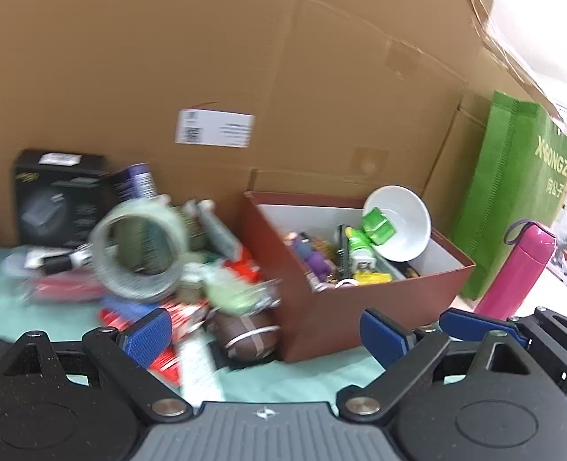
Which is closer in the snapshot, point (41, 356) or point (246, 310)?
point (41, 356)

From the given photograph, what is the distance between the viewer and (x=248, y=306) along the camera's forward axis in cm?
30.0

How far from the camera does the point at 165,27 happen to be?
0.828 ft

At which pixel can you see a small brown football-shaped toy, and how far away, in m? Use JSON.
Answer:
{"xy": [250, 335], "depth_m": 0.288}

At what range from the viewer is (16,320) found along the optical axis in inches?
8.96

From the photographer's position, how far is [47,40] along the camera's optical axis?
0.211 metres

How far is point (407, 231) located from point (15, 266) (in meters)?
0.513

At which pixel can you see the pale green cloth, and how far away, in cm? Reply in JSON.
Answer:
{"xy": [48, 312], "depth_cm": 25.4}

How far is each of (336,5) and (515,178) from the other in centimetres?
37.2

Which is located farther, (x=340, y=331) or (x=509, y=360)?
(x=340, y=331)

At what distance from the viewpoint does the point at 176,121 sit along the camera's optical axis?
312 mm

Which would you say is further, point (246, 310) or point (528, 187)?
point (528, 187)

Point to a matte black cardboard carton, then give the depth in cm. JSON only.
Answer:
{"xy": [60, 195], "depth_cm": 26.1}

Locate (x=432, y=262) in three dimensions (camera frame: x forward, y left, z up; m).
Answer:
(0.458, -0.225, -0.048)

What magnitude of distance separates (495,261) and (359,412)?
523 millimetres

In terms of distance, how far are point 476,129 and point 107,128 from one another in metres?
0.580

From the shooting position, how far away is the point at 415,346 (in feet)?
0.279

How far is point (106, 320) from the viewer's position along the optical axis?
266 millimetres

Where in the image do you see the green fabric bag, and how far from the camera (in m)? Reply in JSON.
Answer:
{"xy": [516, 179], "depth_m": 0.421}

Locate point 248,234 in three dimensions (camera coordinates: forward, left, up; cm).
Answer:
(37.9, 4.0, -0.4)

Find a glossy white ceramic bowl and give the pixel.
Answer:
(401, 220)

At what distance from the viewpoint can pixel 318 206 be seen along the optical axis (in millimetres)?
452
